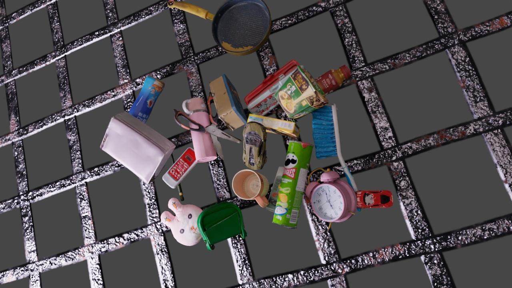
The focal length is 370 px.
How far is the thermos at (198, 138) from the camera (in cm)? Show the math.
Opposite edges: (192, 97), (209, 161)
Physical size across the view ≈ 20.4 cm
Size in the image = √((209 - 192)² + (161 - 97)²) = 66 px
Distance = focal length · physical size / size in the image = 370 · 20.4 / 66 = 114.4 cm
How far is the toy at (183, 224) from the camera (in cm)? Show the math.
Opposite edges: (179, 200), (179, 243)
Physical size across the view ≈ 12.9 cm
Size in the image = 243 - 200 = 43 px
Distance = focal length · physical size / size in the image = 370 · 12.9 / 43 = 111.0 cm
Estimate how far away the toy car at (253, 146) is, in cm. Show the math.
Opposite edges: (254, 122), (254, 170)
Physical size across the view ≈ 14.1 cm
Size in the image = 170 - 122 = 48 px
Distance = focal length · physical size / size in the image = 370 · 14.1 / 48 = 108.7 cm
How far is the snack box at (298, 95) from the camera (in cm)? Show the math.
Opposite edges: (296, 65), (324, 105)
Physical size across the view ≈ 13.3 cm
Size in the image = √((324 - 296)² + (105 - 65)²) = 49 px
Distance = focal length · physical size / size in the image = 370 · 13.3 / 49 = 100.4 cm
